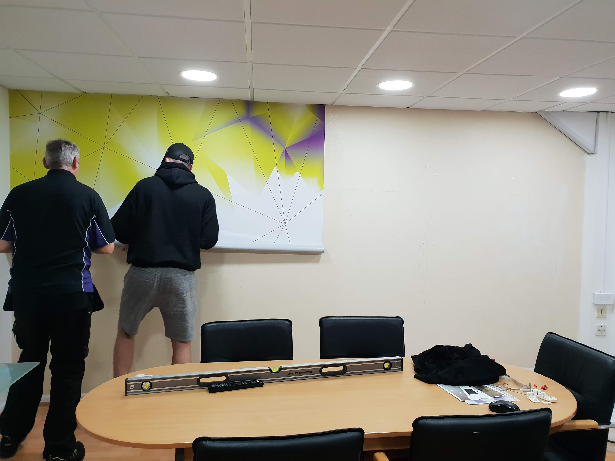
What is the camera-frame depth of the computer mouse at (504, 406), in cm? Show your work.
Edge pixels: (488, 407), (518, 407)
True size across the line of sight ≈ 11.5 cm
Size in the image = 518 − 488 = 30 px
Focal length ≈ 460 px
Depth = focal length × true size / size in the image = 460 × 11.5 / 30 = 176.3 cm
